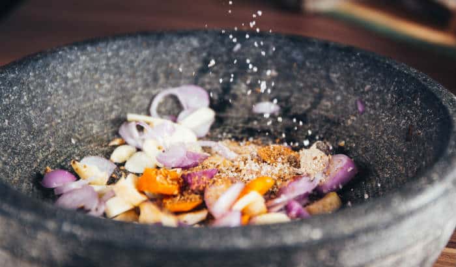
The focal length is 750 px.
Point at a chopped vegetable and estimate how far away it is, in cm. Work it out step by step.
Position in the image: (159, 182)
Endpoints: (138, 180), (180, 182)
Apparent size = sqrt((180 - 138)**2 + (182 - 180)**2) = 42 px
True size ~ 2.1 cm
Depth = focal length * true size / apparent size = 750 * 2.1 / 42 = 37.5 cm
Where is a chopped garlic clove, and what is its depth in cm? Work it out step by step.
Position in the image: (270, 219)
Endpoints: (250, 220), (288, 217)
Apparent size = sqrt((288 - 250)**2 + (220 - 217)**2) = 38 px
True size ~ 1.7 cm
Depth = focal length * true size / apparent size = 750 * 1.7 / 38 = 33.6 cm
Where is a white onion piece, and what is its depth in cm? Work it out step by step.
Position in the image: (184, 98)
Endpoints: (152, 102), (208, 94)
Apparent size = sqrt((208 - 152)**2 + (102 - 94)**2) = 57 px
True size ~ 3.4 cm
Depth = focal length * true size / apparent size = 750 * 3.4 / 57 = 44.7 cm
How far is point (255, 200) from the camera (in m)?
0.343
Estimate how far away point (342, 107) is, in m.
0.431
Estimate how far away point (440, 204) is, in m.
0.300
